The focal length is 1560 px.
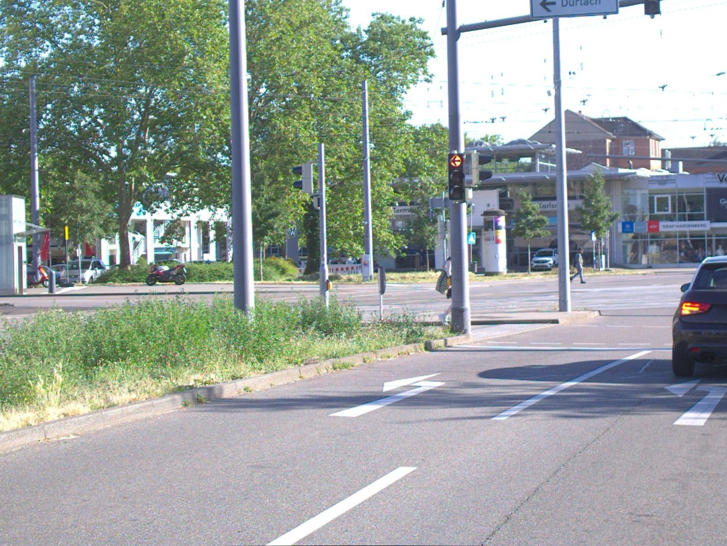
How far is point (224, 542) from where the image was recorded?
8.05 meters

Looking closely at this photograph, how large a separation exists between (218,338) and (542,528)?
12.3 meters

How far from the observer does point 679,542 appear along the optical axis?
8.12 meters

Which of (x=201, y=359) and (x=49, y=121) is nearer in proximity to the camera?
(x=201, y=359)

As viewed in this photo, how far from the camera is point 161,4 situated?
261 feet

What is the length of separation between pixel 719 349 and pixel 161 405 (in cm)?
690

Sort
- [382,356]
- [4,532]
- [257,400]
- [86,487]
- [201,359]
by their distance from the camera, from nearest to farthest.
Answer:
[4,532] < [86,487] < [257,400] < [201,359] < [382,356]

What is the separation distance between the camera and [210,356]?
1712 cm

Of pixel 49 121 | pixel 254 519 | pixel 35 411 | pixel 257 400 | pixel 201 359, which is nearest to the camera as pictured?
pixel 254 519

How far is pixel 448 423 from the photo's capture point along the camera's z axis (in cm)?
1335

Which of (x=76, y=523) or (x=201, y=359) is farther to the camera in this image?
(x=201, y=359)

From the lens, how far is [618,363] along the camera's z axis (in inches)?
788

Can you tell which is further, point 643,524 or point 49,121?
point 49,121

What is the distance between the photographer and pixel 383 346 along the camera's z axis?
69.6 ft

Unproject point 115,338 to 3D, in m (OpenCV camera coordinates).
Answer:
(-2.88, 0.76, 18.06)

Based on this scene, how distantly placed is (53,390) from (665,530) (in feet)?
21.6

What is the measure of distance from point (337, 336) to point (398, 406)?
343 inches

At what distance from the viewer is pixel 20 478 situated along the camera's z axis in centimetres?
1014

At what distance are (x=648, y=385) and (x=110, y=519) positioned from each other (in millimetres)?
9639

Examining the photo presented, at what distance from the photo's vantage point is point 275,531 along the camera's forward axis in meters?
8.38

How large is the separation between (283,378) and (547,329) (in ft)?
40.7

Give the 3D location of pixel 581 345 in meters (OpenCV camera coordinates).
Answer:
(3.39, 1.11, 24.27)

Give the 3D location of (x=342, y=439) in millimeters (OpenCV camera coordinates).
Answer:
(-166, 1302, 12245)
